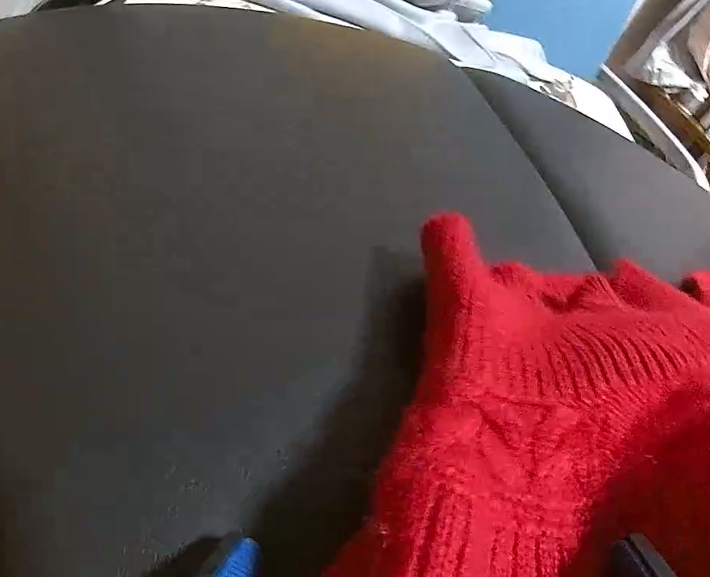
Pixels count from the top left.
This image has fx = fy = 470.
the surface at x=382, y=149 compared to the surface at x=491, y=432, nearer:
the surface at x=491, y=432
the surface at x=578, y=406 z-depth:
126mm
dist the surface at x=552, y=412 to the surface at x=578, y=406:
10mm
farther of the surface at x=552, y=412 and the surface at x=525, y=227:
the surface at x=525, y=227
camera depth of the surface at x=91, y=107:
225mm
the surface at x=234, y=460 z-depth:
126mm
